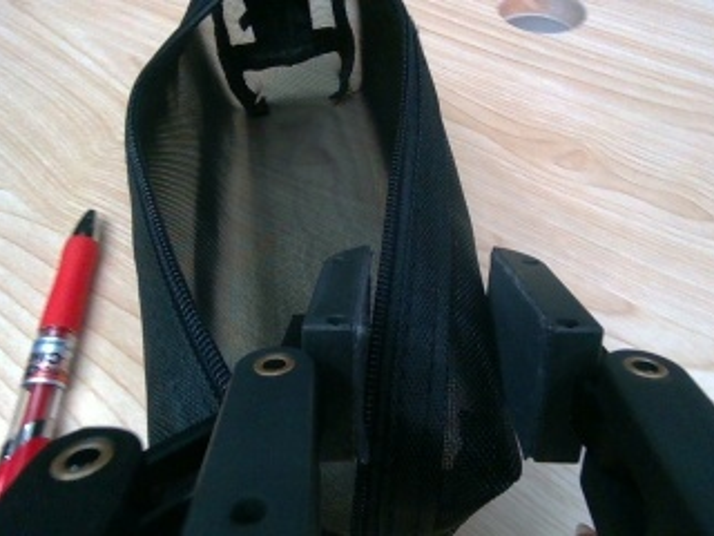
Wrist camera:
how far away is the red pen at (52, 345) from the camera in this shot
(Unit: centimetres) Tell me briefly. 16.0 cm, roughly.
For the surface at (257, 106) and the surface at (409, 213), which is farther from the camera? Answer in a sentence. The more distant is the surface at (257, 106).
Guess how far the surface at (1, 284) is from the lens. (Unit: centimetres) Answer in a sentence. The surface at (1, 284) sits about 18.7 cm away.
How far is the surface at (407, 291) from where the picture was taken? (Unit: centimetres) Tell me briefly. 8.9 cm, roughly.
